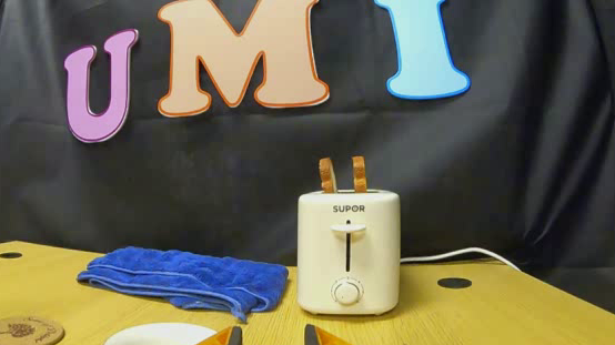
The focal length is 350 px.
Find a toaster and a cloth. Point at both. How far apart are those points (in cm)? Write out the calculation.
Toaster: at (348, 220), depth ≈ 39.4 cm
Cloth: at (204, 283), depth ≈ 47.7 cm
Offset across the image ≈ 21.8 cm
Depth offset = 47.7 - 39.4 = 8.3 cm
Straight-line distance = sqrt(offset across the image^2 + depth offset^2) = sqrt(21.8^2 + 8.3^2) = 23.3 cm
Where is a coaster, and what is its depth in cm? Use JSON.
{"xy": [22, 333], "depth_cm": 28.1}
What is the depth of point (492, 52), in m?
0.593
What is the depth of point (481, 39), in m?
0.605
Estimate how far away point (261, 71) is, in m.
0.720
